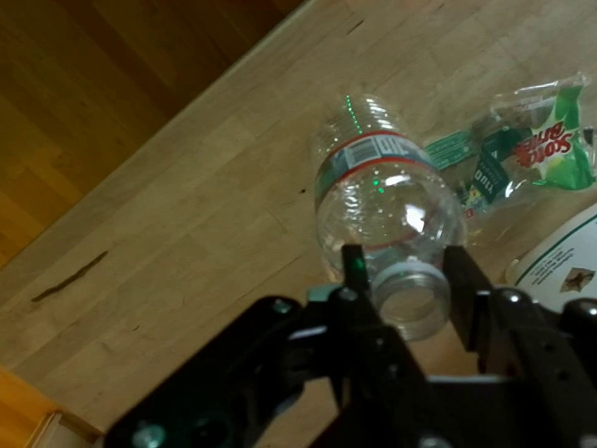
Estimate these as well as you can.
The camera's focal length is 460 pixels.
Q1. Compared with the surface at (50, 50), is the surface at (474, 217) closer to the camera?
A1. yes

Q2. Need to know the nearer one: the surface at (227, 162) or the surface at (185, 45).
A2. surface at (227, 162)

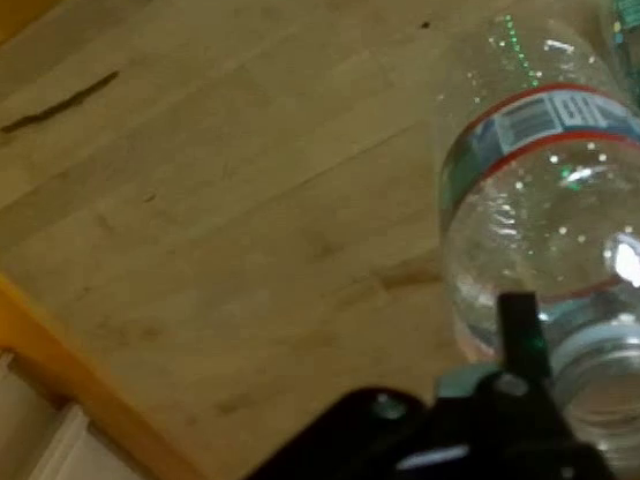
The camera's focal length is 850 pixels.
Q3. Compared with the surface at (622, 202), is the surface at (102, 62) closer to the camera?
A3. no

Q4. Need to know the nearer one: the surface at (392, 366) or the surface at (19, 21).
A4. surface at (392, 366)

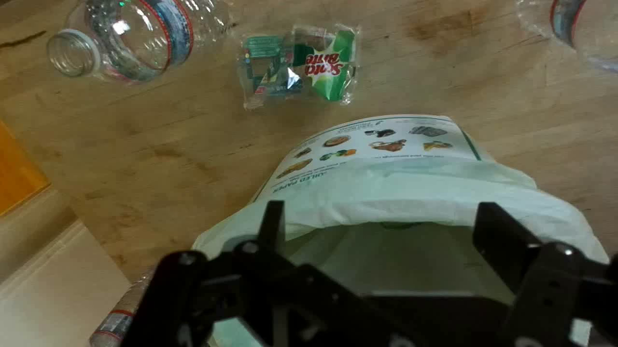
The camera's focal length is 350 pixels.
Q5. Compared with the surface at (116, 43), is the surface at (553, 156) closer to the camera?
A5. no

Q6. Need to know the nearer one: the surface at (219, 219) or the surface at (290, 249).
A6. surface at (290, 249)

